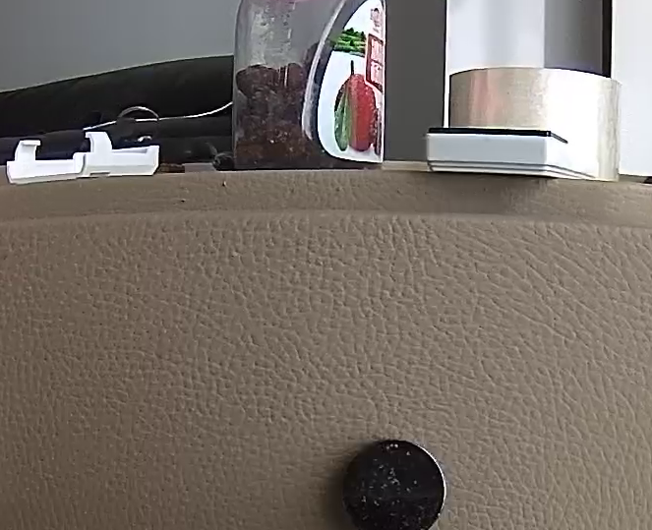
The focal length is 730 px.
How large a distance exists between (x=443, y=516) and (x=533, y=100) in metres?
0.241

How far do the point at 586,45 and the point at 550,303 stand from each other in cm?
103.6

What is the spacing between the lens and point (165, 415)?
14.1 cm

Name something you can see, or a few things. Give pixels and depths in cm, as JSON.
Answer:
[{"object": "knob", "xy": [394, 496], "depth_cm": 13.1}]

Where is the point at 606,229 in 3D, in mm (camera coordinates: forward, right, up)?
(128, 51, 8)

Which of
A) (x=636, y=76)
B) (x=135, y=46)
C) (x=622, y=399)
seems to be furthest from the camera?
(x=135, y=46)

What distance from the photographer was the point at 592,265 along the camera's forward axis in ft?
0.422

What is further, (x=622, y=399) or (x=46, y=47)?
(x=46, y=47)

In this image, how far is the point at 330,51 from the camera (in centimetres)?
28.6

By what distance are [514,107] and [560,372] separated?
22.6 cm

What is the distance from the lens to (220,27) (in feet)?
6.234

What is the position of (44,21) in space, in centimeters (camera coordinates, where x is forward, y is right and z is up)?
(221.0, -92.6, 83.1)

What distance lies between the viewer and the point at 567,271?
0.129 metres

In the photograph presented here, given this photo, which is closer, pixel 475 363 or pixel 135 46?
pixel 475 363

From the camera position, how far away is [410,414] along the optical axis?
135mm

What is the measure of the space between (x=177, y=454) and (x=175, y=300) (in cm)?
3.1

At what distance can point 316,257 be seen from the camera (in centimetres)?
13.5

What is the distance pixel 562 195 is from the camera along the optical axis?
0.201 m
